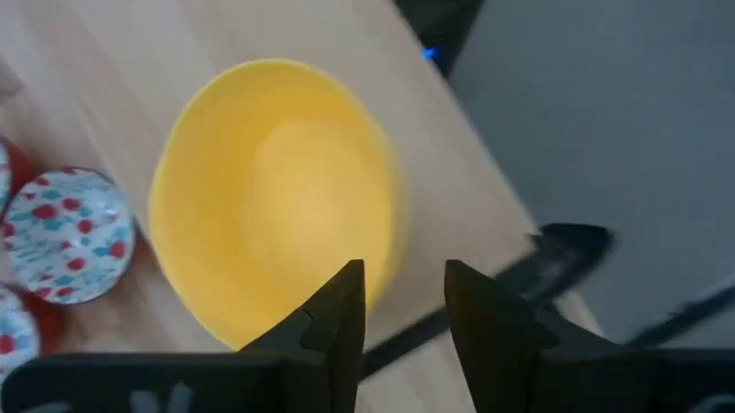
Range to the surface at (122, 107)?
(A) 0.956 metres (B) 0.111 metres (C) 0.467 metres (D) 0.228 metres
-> D
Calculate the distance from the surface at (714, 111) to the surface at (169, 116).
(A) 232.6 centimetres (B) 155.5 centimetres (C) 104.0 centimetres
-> B
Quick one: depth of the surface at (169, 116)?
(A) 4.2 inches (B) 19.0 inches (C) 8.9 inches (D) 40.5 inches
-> C
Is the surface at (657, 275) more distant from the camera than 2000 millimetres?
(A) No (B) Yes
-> A
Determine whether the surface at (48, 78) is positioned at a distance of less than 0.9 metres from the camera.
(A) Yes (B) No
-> A
